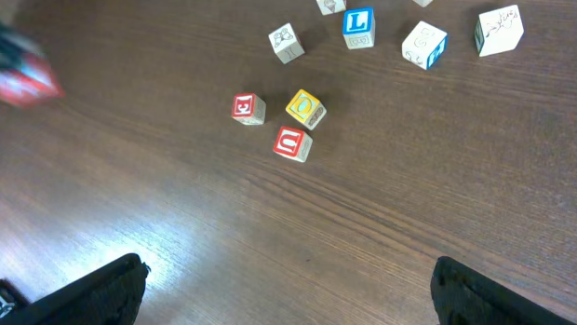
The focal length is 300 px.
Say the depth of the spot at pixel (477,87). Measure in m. Estimated at 0.30 m.
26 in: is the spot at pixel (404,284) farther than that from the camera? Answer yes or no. no
